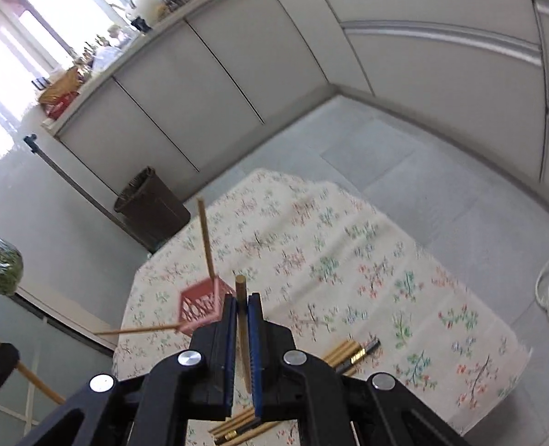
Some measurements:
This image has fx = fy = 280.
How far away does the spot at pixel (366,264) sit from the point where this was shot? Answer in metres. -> 0.392
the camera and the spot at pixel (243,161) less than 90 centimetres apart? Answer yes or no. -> No
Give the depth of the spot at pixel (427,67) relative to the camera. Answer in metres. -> 0.615
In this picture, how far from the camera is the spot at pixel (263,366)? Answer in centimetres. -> 7.2
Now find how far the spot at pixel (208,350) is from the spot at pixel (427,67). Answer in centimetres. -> 84.6
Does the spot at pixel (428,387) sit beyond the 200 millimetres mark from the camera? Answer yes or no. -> Yes
